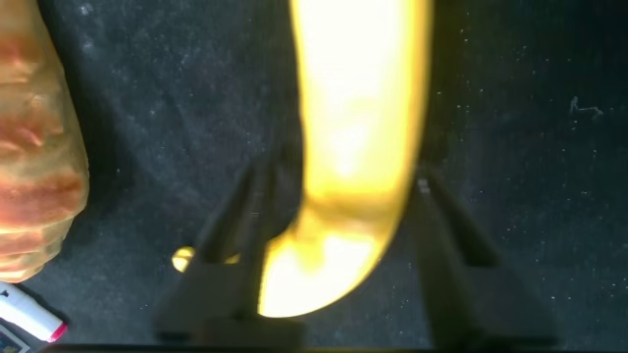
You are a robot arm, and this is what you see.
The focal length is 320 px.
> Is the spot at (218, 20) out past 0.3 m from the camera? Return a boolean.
false
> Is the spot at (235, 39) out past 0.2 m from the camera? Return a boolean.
false
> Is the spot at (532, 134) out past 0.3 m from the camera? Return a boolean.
false
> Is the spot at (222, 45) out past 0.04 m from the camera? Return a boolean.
true
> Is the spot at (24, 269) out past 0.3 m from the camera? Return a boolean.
false
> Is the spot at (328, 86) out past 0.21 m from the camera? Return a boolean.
false
